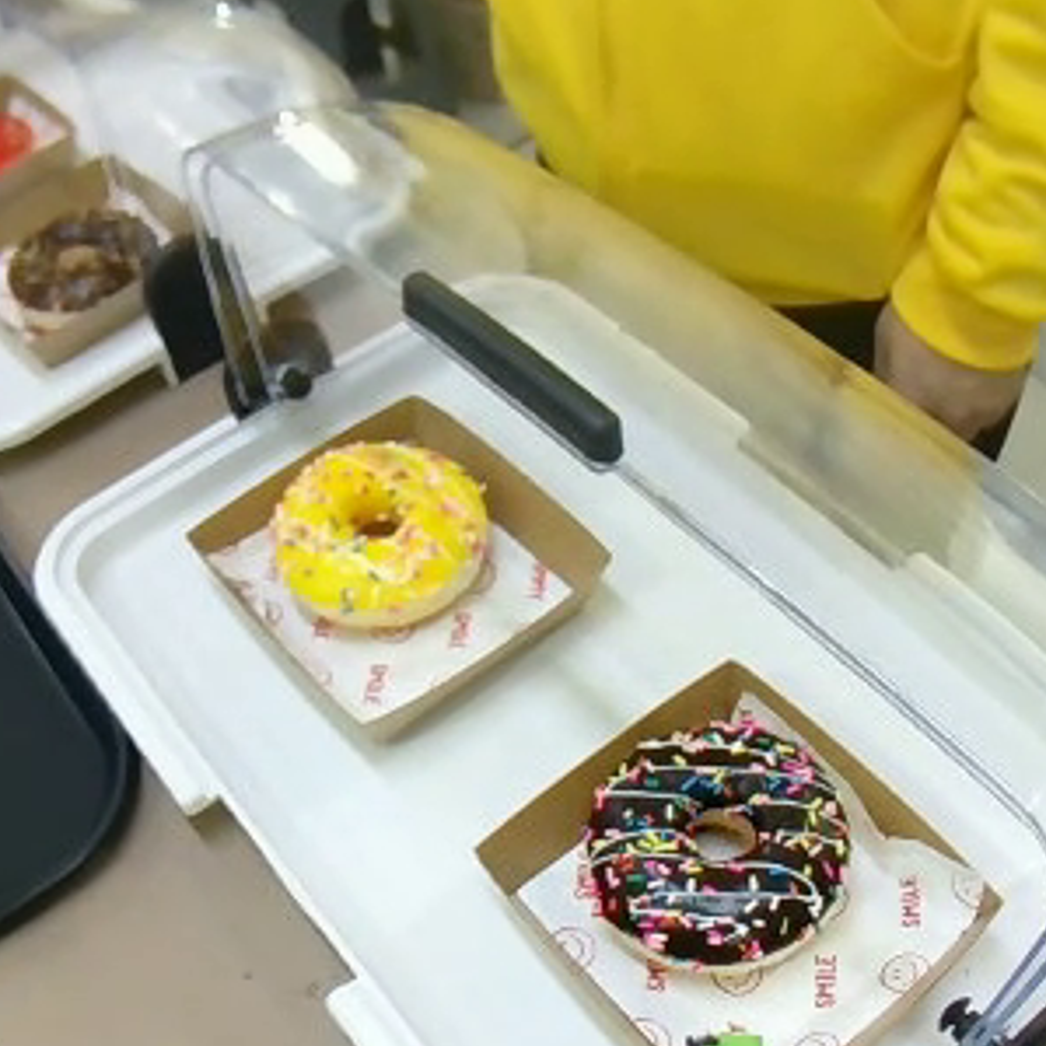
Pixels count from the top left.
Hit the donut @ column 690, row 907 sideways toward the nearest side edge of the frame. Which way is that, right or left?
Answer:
right
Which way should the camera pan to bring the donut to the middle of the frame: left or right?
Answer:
right
